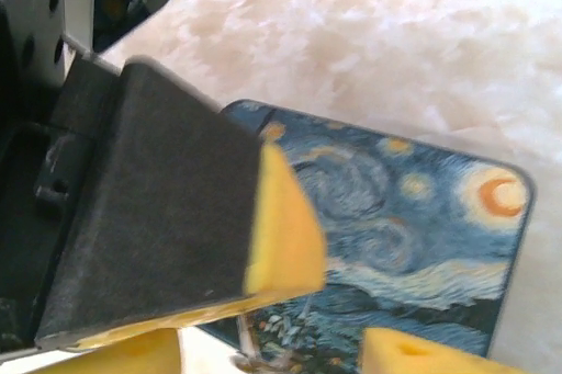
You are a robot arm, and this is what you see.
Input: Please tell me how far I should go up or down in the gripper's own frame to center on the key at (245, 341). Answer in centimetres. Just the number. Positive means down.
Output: 7.5
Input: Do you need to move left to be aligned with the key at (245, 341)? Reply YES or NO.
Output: YES.
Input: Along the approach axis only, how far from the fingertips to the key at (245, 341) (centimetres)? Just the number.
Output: 7.6
